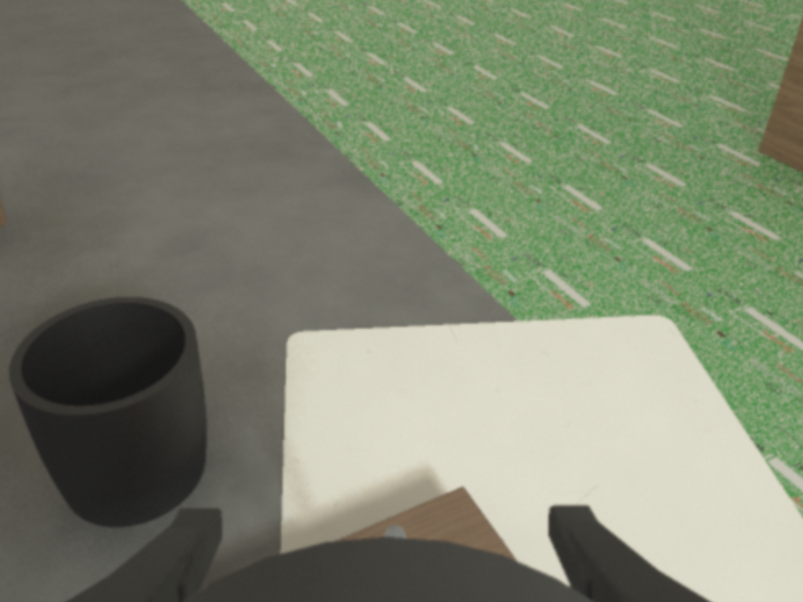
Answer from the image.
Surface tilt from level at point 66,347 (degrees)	89
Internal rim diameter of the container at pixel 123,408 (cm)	6.0
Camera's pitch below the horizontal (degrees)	37
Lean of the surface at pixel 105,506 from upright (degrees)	7
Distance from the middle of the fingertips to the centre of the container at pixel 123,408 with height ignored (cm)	16.4
